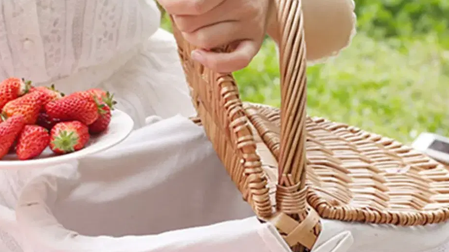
- What depth would a depth sensor at the camera report for the red strawberry at pixel <73, 109>? Use cm. Answer in JSON.
- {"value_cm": 106.9}
- What depth would a depth sensor at the camera report for the wicker picnic basket at pixel <295, 206>? Use cm. Answer in JSON.
- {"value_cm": 97.4}
- What depth would a depth sensor at the camera report for the braided basket handle at pixel <292, 100>? Use cm. Answer in JSON.
- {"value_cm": 95.3}
